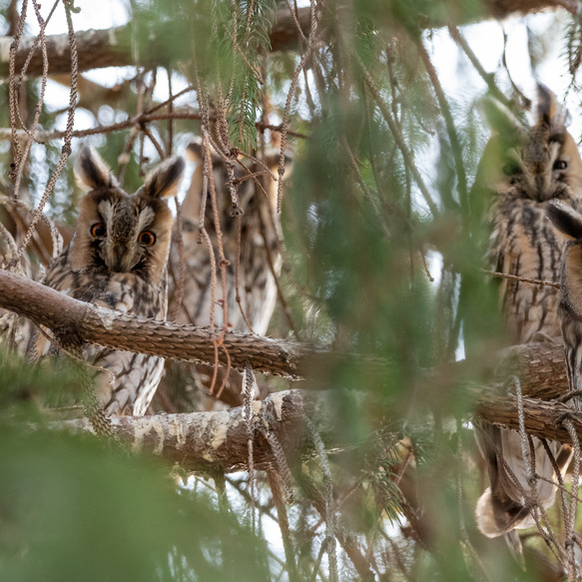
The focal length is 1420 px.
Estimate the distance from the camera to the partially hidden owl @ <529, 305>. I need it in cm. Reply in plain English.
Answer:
Its depth is about 116.6 centimeters.
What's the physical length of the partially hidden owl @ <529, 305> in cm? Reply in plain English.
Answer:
About 38.1 centimeters, I think.
